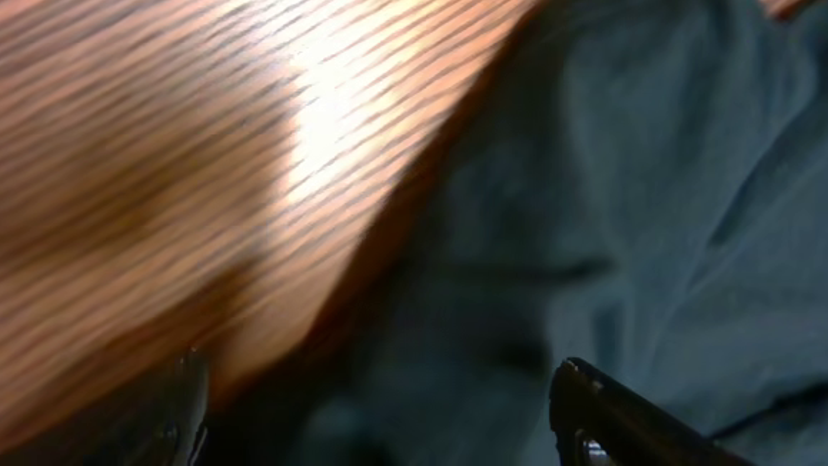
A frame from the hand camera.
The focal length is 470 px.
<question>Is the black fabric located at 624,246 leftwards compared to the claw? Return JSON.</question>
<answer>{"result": false}</answer>
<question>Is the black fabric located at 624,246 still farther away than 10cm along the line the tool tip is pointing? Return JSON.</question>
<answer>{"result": false}</answer>
